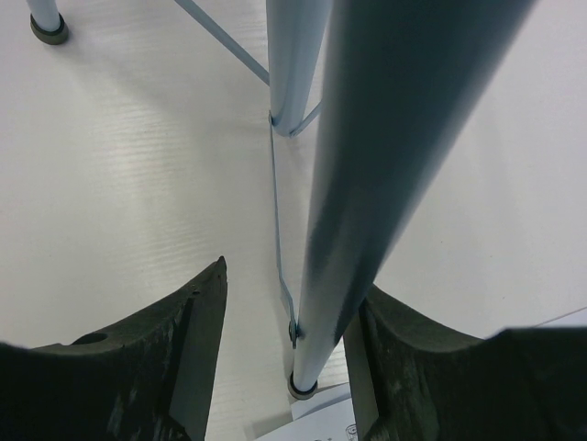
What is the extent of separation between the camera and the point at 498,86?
10.12 inches

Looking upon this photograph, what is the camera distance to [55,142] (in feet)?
0.792

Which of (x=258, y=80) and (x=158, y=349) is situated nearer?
(x=158, y=349)

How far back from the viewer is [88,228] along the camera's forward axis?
0.241 meters

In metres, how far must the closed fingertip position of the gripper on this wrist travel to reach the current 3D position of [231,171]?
0.118

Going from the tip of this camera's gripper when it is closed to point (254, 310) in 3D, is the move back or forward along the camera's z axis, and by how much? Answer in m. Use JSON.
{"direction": "forward", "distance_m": 0.097}

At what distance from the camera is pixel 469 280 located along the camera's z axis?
0.830 ft

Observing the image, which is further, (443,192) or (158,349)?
(443,192)

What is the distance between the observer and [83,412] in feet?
0.180

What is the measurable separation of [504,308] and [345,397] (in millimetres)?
129

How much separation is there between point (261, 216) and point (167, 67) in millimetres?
121

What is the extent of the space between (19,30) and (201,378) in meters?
0.272

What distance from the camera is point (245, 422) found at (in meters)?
0.243

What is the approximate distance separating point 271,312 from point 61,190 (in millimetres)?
164

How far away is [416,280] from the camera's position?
251 mm

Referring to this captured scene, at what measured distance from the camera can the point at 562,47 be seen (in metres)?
0.260

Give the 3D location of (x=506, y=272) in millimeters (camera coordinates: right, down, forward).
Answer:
(150, 36, 254)

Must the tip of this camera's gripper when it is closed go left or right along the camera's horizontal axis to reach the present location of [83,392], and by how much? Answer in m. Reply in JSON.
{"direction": "left", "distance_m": 0.024}

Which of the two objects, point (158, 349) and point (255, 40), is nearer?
point (158, 349)

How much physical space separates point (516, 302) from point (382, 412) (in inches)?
8.89

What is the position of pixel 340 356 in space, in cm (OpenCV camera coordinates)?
(3.1, 9.3, 24.8)

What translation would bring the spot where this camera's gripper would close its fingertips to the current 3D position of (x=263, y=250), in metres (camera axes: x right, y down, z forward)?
(-0.016, -0.001, 0.098)

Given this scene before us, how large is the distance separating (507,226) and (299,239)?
0.149m

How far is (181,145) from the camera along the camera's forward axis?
0.246m

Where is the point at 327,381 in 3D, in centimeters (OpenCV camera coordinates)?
(2.2, 10.9, 24.6)
